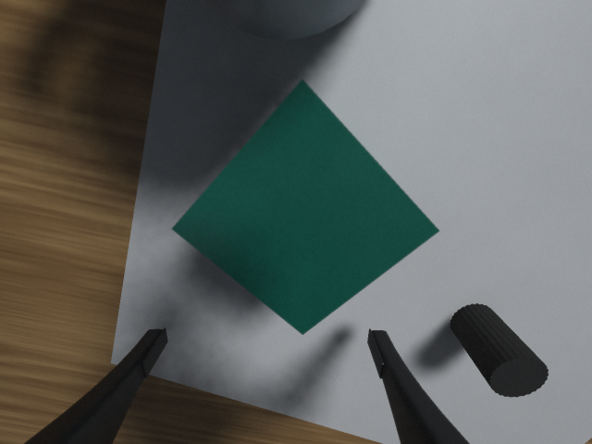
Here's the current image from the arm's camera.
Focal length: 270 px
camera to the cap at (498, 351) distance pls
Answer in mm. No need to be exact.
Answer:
As far as I can tell, the cap at (498, 351) is 103 mm from the camera.
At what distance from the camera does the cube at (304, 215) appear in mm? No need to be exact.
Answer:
The camera sees the cube at (304, 215) at a depth of 64 mm.
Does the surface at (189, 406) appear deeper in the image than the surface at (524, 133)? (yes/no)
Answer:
yes
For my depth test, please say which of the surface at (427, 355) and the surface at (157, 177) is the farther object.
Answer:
Of the surface at (427, 355) and the surface at (157, 177), the one with the larger depth is the surface at (427, 355).
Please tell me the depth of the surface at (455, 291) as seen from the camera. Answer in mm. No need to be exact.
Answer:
As far as I can tell, the surface at (455, 291) is 124 mm from the camera.
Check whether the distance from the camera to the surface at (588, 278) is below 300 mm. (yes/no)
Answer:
yes
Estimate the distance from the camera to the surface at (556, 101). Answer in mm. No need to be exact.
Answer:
Relative to the camera, the surface at (556, 101) sits at a depth of 95 mm.
